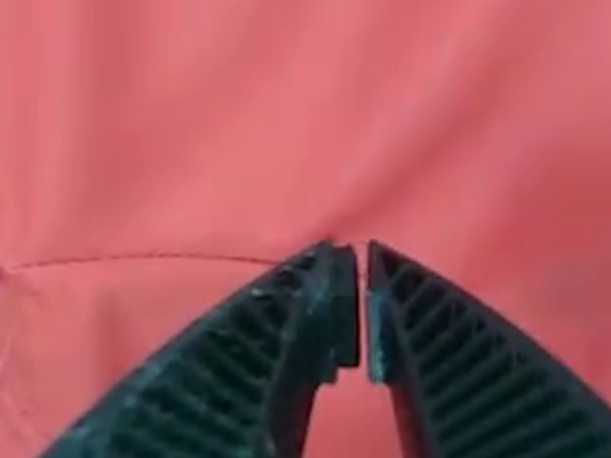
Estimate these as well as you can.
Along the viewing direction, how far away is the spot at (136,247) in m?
0.195 metres or so.
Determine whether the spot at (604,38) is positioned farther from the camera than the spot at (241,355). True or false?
true
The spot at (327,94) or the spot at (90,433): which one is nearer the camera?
Closer: the spot at (90,433)
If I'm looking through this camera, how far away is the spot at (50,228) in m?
Approximately 0.197 metres.
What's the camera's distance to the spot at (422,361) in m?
Roughly 0.108 metres from the viewpoint.
